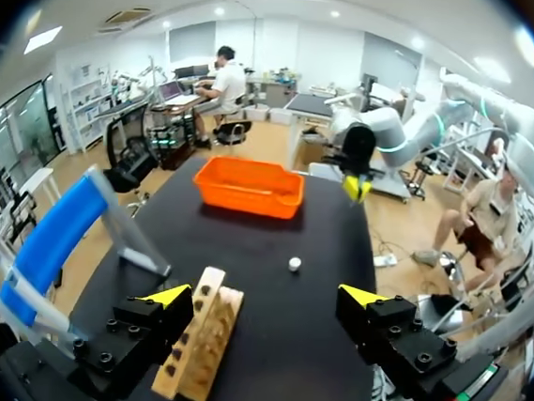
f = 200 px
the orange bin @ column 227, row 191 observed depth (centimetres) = 51
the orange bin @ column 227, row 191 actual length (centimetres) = 32
